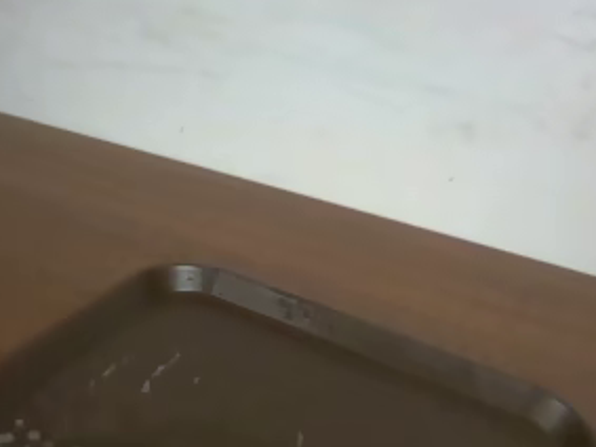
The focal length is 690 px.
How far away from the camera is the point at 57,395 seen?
35.7cm

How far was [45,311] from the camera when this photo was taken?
42.5cm

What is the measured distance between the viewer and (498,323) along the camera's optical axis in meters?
0.504

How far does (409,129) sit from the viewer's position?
2.027ft

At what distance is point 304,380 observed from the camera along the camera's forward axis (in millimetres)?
404

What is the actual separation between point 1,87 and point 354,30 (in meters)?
0.399

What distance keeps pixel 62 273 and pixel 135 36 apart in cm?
29.5

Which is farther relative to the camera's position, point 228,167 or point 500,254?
point 228,167

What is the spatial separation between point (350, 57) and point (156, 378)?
35.1 centimetres

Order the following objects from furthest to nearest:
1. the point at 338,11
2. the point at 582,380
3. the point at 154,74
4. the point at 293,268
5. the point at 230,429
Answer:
the point at 154,74 > the point at 338,11 > the point at 293,268 > the point at 582,380 > the point at 230,429

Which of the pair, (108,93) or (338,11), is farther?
(108,93)

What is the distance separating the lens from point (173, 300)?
18.15 inches

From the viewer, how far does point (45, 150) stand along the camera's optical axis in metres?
0.671

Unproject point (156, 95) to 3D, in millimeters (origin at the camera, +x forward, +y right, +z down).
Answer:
(684, -142, -127)

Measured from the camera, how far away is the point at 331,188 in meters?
0.658

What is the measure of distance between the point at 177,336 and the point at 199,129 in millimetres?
306

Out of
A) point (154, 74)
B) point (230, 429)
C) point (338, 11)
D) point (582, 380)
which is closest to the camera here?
point (230, 429)

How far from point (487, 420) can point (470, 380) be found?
0.096 ft

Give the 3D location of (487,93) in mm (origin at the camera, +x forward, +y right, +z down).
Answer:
(588, 158, -108)

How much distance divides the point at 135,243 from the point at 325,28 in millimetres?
254

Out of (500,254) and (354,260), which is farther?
(500,254)

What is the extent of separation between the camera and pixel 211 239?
0.555 meters

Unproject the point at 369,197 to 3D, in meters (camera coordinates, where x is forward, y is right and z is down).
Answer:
(0.648, 0.066, -0.024)
